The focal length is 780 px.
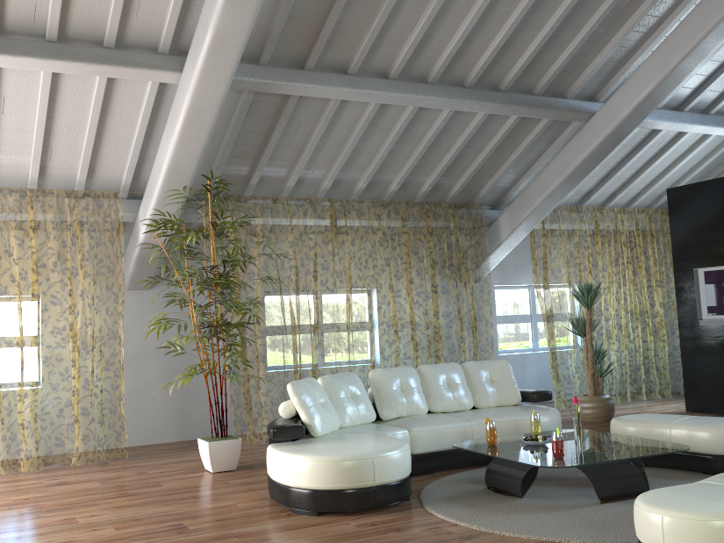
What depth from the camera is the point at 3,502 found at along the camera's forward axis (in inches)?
223

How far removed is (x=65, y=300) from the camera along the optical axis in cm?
1329

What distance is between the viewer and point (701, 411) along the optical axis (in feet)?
29.5

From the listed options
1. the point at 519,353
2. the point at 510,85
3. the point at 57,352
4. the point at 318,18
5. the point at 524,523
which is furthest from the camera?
the point at 57,352

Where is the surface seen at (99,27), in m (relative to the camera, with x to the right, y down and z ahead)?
(-2.02, -1.88, 5.86)

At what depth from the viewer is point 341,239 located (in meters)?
13.9

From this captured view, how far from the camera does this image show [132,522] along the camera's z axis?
4917 mm

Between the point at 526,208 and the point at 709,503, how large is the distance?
5990 millimetres

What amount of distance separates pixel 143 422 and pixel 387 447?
4041 millimetres

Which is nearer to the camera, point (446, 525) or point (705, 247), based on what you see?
point (446, 525)

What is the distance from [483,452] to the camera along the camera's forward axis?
520 centimetres

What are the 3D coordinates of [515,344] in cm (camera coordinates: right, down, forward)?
(211, 100, 1084)

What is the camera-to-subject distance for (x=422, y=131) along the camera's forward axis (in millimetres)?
8117

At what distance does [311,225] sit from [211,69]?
7930 mm

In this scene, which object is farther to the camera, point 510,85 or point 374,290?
point 374,290

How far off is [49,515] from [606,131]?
620 cm

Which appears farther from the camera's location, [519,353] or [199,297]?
[519,353]

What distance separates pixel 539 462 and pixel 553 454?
0.51 feet

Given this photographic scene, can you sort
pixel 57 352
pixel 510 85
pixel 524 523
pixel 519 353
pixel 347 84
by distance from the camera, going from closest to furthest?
1. pixel 524 523
2. pixel 347 84
3. pixel 510 85
4. pixel 519 353
5. pixel 57 352

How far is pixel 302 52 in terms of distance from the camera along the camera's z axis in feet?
21.8

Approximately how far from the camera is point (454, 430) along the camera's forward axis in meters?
6.20

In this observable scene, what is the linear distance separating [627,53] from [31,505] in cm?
676

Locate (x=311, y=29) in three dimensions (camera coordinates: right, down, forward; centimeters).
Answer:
(-43, -203, 645)
